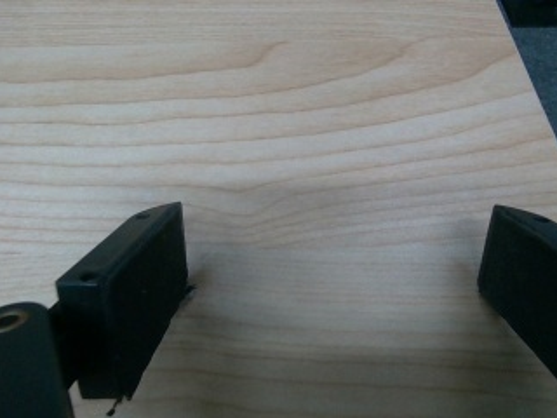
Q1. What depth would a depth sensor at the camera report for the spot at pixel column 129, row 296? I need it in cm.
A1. 6.7

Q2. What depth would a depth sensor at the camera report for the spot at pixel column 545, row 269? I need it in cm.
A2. 7.0

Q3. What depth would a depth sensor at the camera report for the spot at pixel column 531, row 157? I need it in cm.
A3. 12.0

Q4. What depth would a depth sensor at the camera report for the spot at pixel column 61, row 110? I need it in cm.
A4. 13.5

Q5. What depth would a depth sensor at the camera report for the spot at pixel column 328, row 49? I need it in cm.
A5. 14.5

